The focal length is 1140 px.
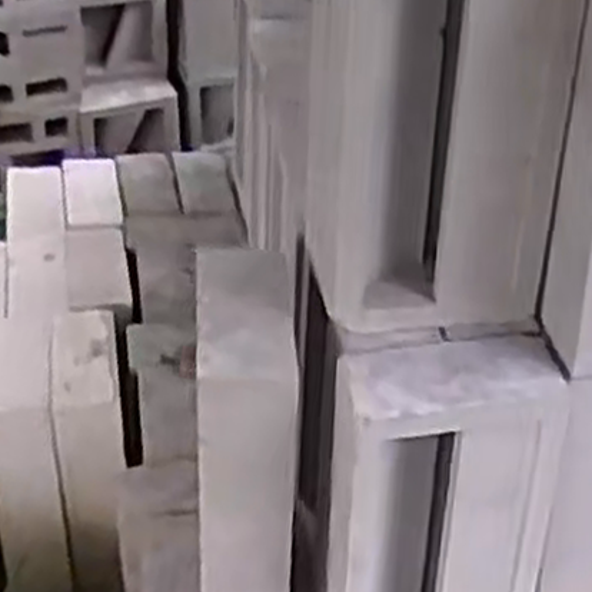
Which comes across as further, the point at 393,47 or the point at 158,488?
the point at 158,488

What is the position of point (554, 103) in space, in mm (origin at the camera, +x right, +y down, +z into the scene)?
(230, -171, 990)

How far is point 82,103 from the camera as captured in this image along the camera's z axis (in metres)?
2.158

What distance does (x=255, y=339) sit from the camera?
109.2 cm

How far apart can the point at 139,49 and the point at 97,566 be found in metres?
0.988

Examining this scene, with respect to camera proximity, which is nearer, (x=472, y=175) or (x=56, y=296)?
(x=472, y=175)

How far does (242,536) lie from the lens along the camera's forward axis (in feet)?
3.955

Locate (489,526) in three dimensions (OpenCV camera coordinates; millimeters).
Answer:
(191, 225, 1132)

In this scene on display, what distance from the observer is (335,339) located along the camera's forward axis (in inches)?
44.43

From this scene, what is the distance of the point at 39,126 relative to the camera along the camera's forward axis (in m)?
2.120

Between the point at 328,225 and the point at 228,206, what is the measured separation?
33.69 inches

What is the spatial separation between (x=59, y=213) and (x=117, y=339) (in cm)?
27.4

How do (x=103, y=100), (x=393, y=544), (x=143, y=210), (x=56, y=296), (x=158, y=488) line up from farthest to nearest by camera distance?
1. (x=103, y=100)
2. (x=143, y=210)
3. (x=56, y=296)
4. (x=158, y=488)
5. (x=393, y=544)

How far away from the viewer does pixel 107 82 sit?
2201 millimetres

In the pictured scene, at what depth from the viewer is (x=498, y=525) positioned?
3.720 ft

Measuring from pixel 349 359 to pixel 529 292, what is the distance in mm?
189

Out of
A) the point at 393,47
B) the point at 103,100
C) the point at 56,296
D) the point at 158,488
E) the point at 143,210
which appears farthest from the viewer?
the point at 103,100

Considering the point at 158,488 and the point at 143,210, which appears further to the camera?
the point at 143,210

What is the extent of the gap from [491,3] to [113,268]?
3.279ft

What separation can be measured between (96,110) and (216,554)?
1.184m

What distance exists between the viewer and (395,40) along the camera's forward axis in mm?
965

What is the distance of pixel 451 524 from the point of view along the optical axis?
3.683 ft

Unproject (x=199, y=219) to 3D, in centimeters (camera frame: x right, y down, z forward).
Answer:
(-16.0, -12.9, 192.8)
